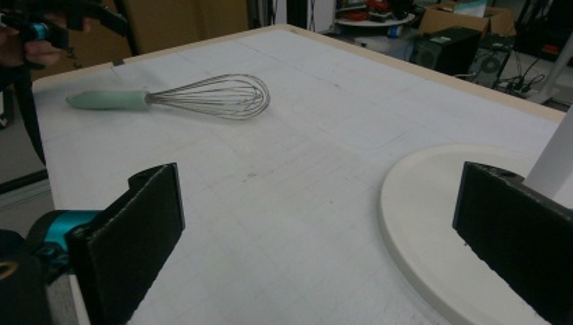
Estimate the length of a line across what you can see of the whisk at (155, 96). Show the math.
Actual size ≈ 28.1 cm
Edge pixels: (68, 96), (269, 96)
Size in the image = 269 - 68 = 201 px
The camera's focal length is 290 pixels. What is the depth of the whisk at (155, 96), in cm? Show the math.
Distance from the camera = focal length · actual size / size in the image = 290 · 28.1 / 201 = 40.5 cm
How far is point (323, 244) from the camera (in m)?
0.225
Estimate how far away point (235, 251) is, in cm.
22.2
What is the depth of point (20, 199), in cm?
113.9
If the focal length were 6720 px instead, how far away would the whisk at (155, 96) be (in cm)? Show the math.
Distance from the camera = focal length · actual size / size in the image = 6720 · 28.1 / 201 = 939.5 cm
